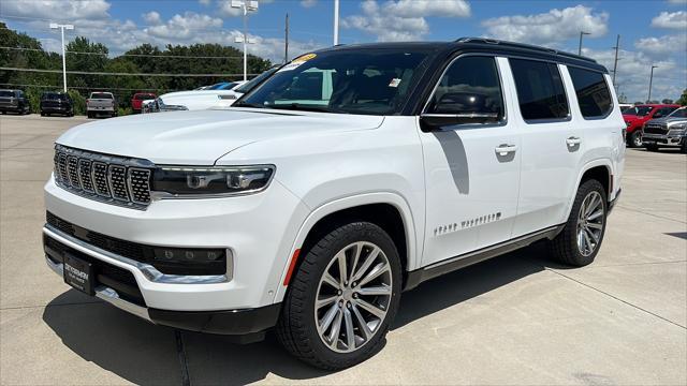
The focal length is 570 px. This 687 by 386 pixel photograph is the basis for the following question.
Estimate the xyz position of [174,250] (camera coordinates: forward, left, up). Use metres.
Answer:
(2.70, 0.80, -0.27)

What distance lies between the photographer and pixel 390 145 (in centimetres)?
332

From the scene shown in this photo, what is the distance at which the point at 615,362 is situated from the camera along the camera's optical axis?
357 centimetres

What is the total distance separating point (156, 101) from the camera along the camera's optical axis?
11.9 meters

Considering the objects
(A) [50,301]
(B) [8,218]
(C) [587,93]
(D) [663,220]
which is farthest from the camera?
(D) [663,220]

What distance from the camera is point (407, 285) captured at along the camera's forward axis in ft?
12.1

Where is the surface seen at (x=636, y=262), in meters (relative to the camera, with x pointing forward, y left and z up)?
(5.89, -3.02, -0.71)

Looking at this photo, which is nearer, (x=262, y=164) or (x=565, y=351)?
(x=262, y=164)

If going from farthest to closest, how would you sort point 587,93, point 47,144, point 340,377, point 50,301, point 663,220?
1. point 47,144
2. point 663,220
3. point 587,93
4. point 50,301
5. point 340,377

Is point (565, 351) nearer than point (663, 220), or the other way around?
point (565, 351)

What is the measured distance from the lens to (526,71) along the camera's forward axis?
15.0ft

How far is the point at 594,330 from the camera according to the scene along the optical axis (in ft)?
13.3

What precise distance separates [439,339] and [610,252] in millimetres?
3343

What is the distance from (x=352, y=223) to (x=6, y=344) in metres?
2.28

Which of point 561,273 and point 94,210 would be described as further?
point 561,273

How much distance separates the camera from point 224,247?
8.84 ft

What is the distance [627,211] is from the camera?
8703mm

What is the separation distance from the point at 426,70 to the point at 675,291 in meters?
3.18

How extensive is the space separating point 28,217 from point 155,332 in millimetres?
3923

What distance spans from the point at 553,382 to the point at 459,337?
704 millimetres

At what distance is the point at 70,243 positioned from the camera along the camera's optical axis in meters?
3.13

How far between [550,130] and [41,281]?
14.1ft

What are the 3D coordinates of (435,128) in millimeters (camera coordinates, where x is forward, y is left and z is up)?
(3553, -570, 404)
